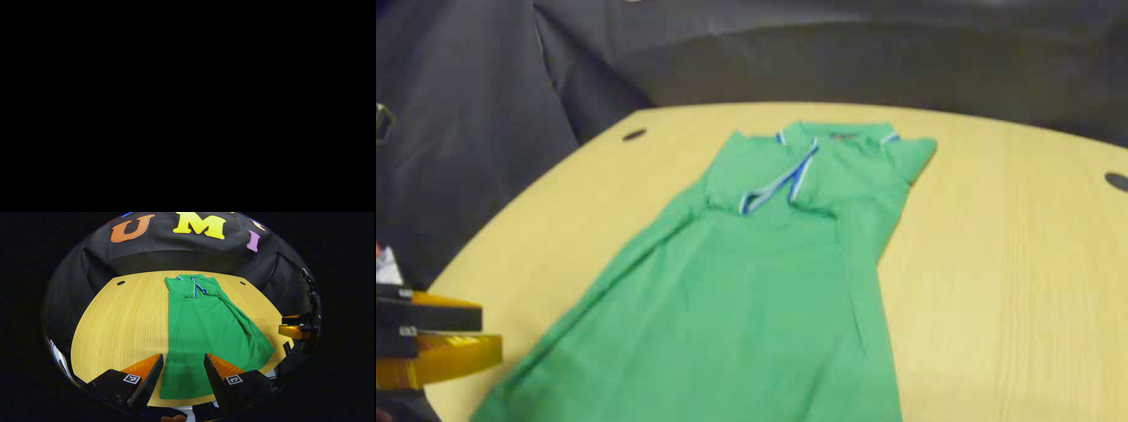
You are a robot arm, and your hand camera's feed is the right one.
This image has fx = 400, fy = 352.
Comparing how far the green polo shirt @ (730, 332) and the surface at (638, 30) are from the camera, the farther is the surface at (638, 30).
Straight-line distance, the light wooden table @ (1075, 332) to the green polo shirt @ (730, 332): 27.1 cm.
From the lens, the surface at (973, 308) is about 25.7 cm away.
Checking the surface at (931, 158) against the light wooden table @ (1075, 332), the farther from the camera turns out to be the surface at (931, 158).
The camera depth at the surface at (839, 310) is 28.7 cm.
